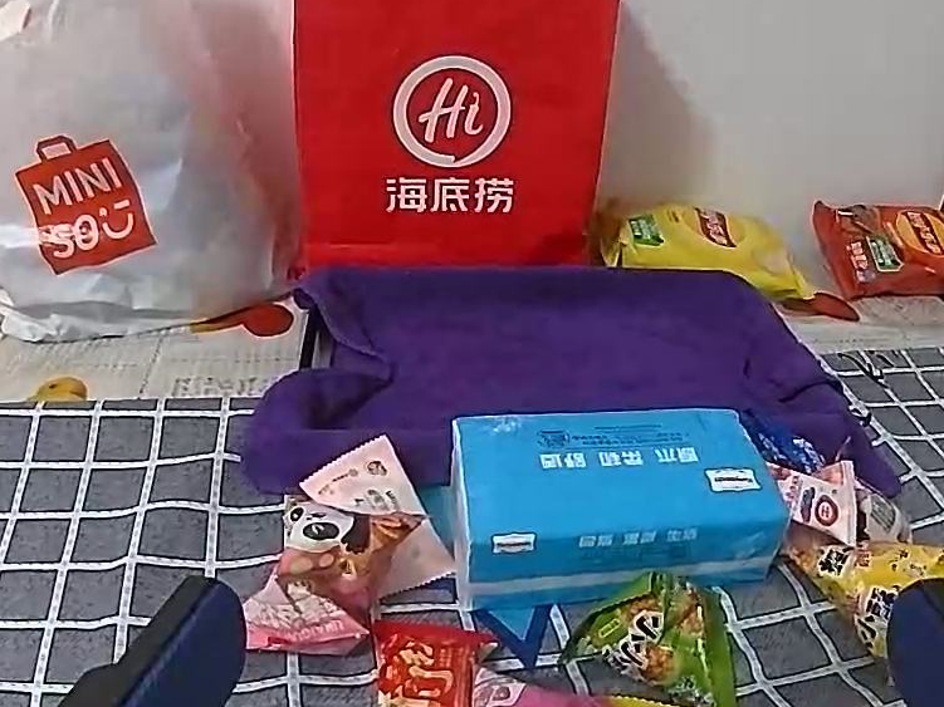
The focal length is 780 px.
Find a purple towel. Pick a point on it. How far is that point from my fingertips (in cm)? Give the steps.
Where the fingertips would meet: at (566, 566), depth ≈ 13.1 cm
Purple towel: at (425, 344), depth ≈ 54.6 cm
Forward = object depth - fingertip depth = 54.6 - 13.1 = 41.5 cm
Right of the fingertips ≈ -10.1 cm
Down from the fingertips ≈ -4.9 cm
Straight-line distance = √(forward² + right² + down²) = √(41.5² + (-10.1)² + (-4.9)²) = 43.0 cm
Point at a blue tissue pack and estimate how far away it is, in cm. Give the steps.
Position in the image: (571, 509)
Opposite edges: (453, 513), (777, 494)
Size in pixels = √((777 - 453)² + (513 - 494)²) = 325 px
Actual size ≈ 15.5 cm
Distance = focal length × actual size / size in pixels = 780 × 15.5 / 325 = 37.2 cm
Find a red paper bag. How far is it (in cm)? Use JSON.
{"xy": [453, 72], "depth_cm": 51.4}
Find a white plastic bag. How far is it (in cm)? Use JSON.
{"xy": [103, 202], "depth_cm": 46.0}
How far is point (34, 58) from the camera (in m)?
0.371
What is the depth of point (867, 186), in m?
0.776
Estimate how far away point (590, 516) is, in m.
0.342
